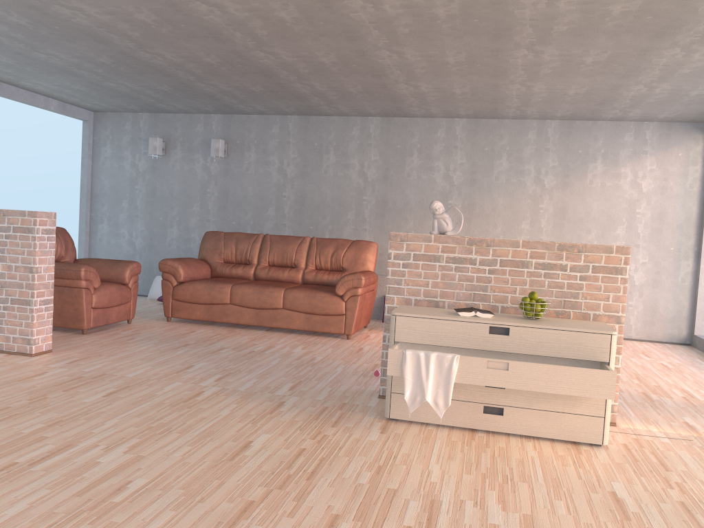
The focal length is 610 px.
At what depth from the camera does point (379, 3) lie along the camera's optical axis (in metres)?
3.80

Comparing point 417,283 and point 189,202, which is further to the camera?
point 189,202

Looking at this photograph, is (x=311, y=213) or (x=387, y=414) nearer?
(x=387, y=414)

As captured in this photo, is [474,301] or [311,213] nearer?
[474,301]

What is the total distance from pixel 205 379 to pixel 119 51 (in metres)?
3.02

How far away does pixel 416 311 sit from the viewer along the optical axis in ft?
11.4

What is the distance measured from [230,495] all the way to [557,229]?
5.67m

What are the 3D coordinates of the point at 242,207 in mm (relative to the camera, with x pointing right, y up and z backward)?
(-1425, 737, -7925)

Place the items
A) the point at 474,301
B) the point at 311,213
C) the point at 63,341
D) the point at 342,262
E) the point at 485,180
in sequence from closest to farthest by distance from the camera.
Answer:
the point at 474,301 < the point at 63,341 < the point at 342,262 < the point at 485,180 < the point at 311,213

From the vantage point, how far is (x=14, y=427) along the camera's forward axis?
116 inches

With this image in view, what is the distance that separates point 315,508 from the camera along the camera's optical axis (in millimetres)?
2290

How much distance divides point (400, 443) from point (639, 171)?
5.22 metres

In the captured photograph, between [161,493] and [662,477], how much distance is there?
2213 mm

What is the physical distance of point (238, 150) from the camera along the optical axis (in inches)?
311

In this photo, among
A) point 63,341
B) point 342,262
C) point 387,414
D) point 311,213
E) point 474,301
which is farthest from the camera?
point 311,213

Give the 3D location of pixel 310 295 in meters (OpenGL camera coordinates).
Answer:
(-0.41, -0.31, -5.94)

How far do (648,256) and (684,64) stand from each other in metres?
2.75

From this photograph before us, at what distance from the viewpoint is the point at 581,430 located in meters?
3.18

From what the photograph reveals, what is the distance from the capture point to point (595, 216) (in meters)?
6.99

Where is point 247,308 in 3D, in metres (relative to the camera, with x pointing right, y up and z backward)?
(-1.04, -0.44, -6.11)

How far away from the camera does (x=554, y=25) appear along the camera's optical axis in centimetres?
400

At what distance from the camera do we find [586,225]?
701 centimetres

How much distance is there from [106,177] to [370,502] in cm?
720
